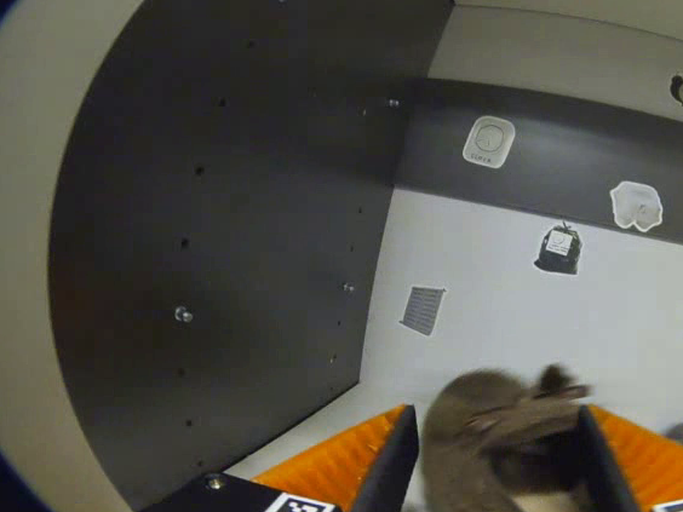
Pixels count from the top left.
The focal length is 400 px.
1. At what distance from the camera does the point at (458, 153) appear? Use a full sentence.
Along the camera's viewing axis, the point at (458, 153) is 11.5 inches out.
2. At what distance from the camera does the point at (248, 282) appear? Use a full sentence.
Along the camera's viewing axis, the point at (248, 282) is 7.8 inches out.
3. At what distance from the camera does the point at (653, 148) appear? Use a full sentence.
Along the camera's viewing axis, the point at (653, 148) is 8.5 inches out.
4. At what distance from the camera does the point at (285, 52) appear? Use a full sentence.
Along the camera's viewing axis, the point at (285, 52) is 6.5 inches out.
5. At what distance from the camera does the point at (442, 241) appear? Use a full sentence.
Along the camera's viewing axis, the point at (442, 241) is 11.9 inches out.
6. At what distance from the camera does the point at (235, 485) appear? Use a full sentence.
Along the camera's viewing axis, the point at (235, 485) is 3.4 inches out.
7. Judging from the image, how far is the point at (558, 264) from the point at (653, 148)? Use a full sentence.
The Euclidean distance from the point at (558, 264) to the point at (653, 148) measures 5.3 inches.
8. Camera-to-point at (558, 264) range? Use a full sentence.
The distance from the camera to the point at (558, 264) comes out to 10.2 inches.
